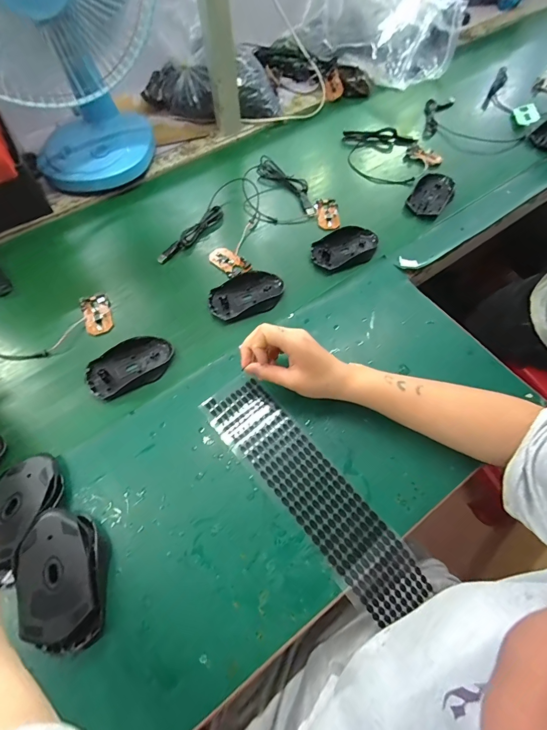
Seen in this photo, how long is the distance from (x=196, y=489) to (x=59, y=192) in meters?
0.606

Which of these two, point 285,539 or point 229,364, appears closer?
point 285,539

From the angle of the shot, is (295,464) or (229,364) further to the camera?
(229,364)

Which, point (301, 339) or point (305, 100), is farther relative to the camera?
point (305, 100)

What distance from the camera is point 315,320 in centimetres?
50.0

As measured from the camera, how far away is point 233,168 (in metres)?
0.809

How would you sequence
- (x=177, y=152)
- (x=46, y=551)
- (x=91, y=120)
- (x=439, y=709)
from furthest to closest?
1. (x=177, y=152)
2. (x=91, y=120)
3. (x=46, y=551)
4. (x=439, y=709)

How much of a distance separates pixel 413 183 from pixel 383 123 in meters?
0.238

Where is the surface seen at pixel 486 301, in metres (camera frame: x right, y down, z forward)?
(0.467, -0.140, 0.768)

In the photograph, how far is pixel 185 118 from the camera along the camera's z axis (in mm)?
728

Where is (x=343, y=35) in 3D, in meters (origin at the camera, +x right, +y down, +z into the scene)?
(0.174, -0.824, 0.874)

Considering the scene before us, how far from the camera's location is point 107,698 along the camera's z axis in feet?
1.032

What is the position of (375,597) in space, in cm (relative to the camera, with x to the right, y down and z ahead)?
(10.5, 23.9, 36.0)

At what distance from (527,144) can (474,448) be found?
681 mm

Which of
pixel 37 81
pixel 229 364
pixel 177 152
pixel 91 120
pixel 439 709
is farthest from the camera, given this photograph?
pixel 177 152

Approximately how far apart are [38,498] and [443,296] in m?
0.825

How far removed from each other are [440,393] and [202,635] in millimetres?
347

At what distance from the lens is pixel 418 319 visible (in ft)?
1.637

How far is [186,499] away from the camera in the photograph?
391 mm

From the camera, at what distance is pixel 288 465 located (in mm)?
407

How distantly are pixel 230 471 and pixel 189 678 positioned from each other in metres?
0.188

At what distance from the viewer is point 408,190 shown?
0.651m

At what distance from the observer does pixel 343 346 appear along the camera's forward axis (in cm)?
48.5
